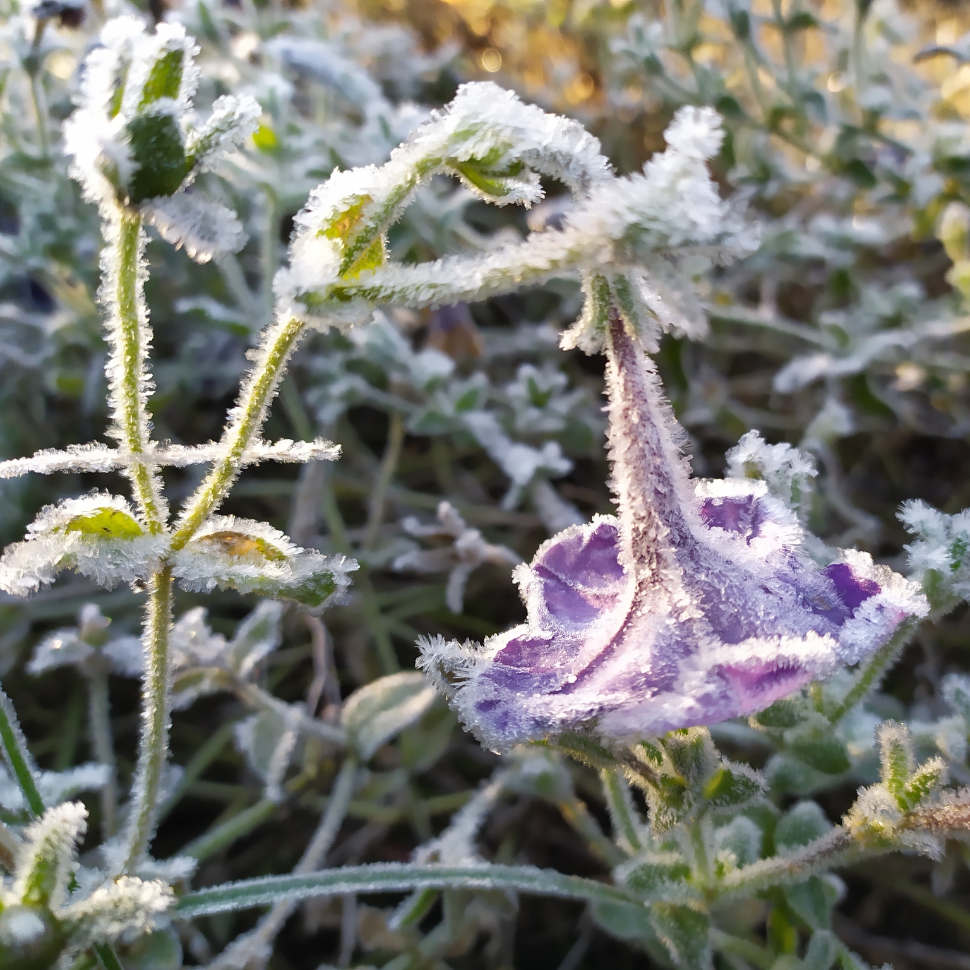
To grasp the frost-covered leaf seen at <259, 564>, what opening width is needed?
6 millimetres
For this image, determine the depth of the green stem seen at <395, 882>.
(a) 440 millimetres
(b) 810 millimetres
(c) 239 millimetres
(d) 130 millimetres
d
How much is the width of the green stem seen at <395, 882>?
3 millimetres
